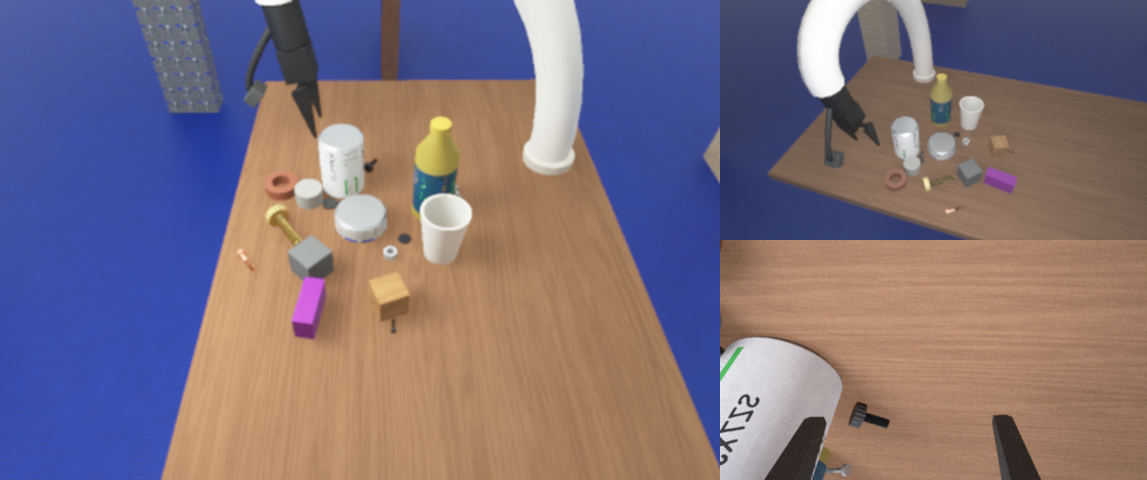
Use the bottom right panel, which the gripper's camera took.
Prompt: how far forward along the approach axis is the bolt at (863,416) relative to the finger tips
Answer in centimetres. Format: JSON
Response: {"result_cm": 6.5}

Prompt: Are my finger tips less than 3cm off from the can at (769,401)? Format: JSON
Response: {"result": false}

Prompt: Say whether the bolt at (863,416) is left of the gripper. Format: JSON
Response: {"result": true}

